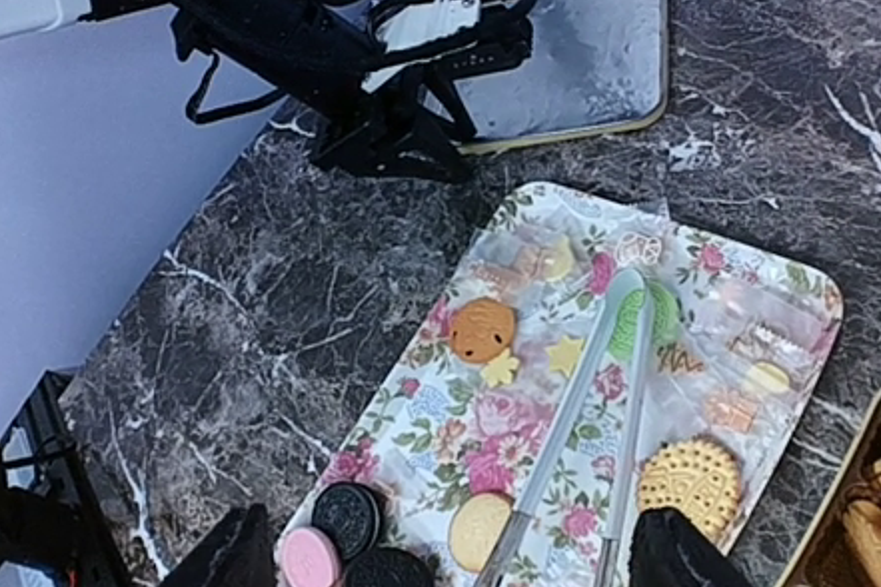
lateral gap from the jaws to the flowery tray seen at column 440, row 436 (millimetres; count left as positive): +7
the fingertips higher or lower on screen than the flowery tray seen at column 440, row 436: lower
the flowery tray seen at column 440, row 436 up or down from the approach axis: down
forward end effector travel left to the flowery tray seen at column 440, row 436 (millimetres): 208
